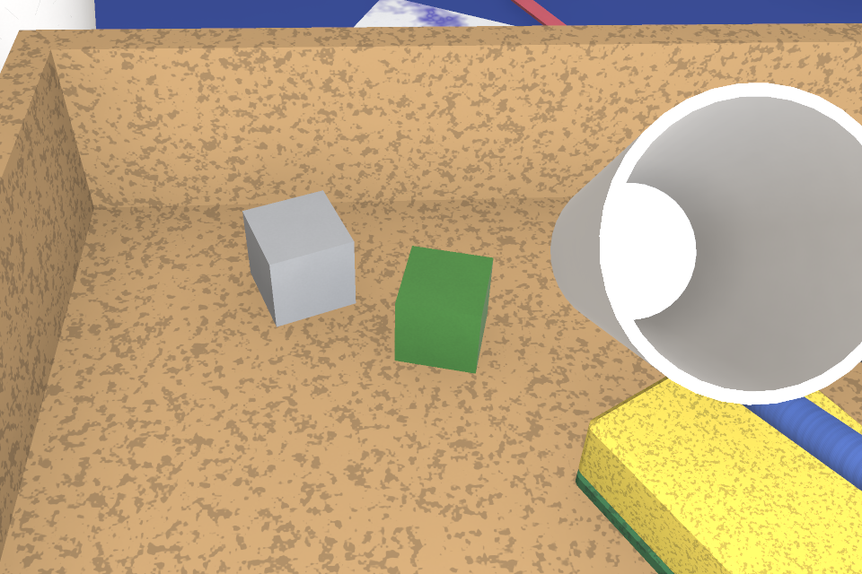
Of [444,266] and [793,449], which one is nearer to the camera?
[793,449]

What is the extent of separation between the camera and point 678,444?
0.274 metres

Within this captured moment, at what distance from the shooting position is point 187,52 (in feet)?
1.119

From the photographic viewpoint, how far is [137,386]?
0.322 meters

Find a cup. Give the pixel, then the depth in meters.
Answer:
[727, 244], 0.294 meters

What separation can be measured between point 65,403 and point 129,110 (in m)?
0.112

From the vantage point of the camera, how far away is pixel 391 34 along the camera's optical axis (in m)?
0.352

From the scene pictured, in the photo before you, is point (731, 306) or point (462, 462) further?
point (462, 462)

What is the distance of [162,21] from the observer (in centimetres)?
49.9

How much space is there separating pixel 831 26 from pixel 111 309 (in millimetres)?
291

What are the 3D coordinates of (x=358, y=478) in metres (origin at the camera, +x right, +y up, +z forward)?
(-0.023, -0.060, 0.299)

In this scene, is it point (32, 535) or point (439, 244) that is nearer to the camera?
point (32, 535)

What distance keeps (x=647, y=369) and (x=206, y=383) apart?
0.498 feet

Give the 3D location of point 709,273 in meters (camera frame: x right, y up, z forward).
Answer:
(0.088, 0.004, 0.303)

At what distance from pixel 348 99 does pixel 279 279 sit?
0.078 m

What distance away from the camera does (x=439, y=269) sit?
1.071ft

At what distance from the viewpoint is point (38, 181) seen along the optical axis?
1.044ft

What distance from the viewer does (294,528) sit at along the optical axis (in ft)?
0.937
